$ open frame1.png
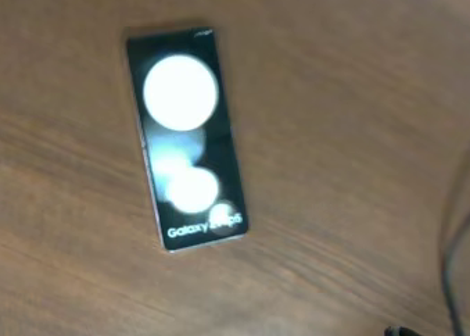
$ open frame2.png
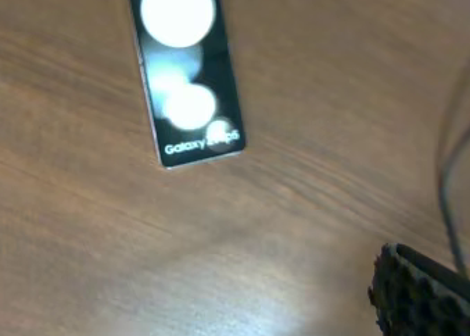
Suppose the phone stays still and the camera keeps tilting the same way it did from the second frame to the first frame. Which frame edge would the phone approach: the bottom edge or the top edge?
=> The bottom edge.
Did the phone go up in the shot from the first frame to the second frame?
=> Yes.
